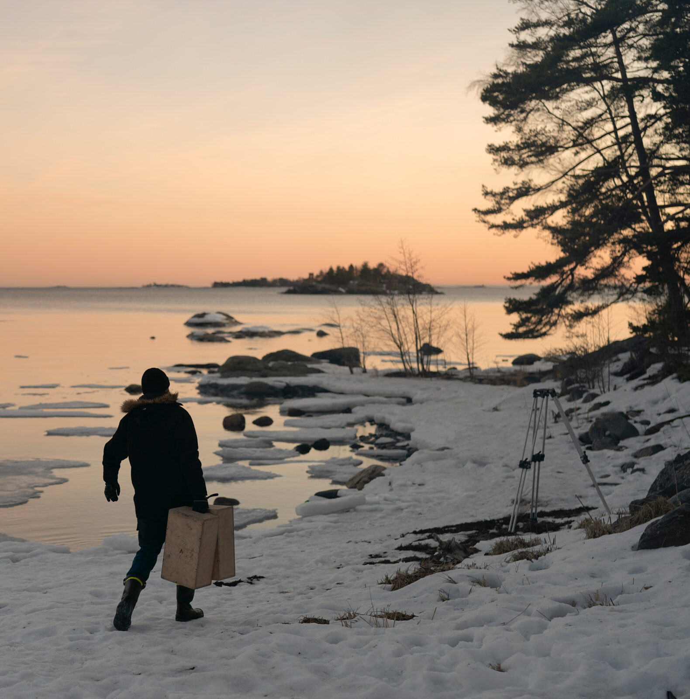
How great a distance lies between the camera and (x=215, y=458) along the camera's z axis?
1574cm

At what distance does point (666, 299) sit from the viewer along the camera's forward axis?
16953mm

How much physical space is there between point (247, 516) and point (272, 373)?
19.1 meters

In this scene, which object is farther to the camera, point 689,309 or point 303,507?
point 689,309

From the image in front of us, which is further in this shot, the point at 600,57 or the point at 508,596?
the point at 600,57

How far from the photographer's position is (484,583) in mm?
6082

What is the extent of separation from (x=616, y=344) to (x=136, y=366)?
2553 cm

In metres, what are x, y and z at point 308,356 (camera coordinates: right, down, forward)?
(-2.06, 0.41, 35.69)

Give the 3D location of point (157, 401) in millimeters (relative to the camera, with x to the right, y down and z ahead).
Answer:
(-1617, 450, 5449)

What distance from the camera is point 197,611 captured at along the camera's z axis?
224 inches

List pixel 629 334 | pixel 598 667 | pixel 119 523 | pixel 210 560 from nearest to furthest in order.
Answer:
1. pixel 598 667
2. pixel 210 560
3. pixel 119 523
4. pixel 629 334

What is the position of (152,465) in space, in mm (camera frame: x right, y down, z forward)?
(-1641, 987, 5379)

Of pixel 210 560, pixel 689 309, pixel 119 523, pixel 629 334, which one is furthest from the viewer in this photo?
pixel 629 334

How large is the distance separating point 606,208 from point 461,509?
9.81 m

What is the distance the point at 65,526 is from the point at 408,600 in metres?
7.12

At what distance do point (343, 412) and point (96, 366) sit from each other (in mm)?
18141

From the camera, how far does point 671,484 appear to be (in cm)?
727

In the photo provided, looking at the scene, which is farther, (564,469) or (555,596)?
(564,469)

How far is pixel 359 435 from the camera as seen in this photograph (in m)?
19.3

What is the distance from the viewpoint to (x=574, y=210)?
1717cm

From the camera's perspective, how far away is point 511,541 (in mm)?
7824

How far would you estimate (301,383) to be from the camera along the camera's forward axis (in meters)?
27.9

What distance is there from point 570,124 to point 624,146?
170 centimetres
